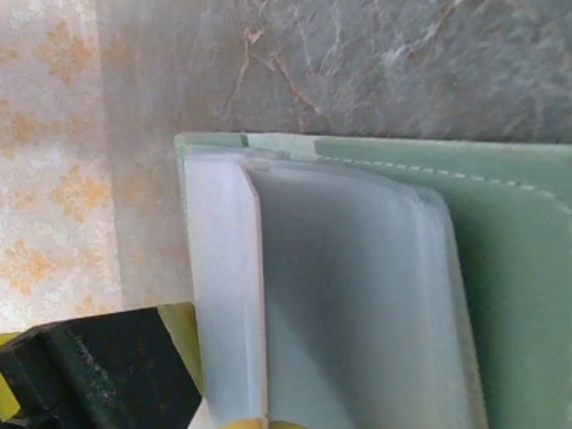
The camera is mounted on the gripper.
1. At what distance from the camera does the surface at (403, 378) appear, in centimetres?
roughly 8.3 centimeters
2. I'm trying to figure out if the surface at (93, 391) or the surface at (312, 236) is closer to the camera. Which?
the surface at (312, 236)
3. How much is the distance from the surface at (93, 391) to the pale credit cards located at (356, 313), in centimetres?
roughly 10.2 centimeters
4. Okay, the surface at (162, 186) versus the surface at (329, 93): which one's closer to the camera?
the surface at (329, 93)
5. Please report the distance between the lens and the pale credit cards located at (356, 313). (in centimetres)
roughly 9.3 centimeters
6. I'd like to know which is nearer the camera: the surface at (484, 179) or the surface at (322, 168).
the surface at (484, 179)
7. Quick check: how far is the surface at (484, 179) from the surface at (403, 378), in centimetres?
roughly 3.4 centimeters
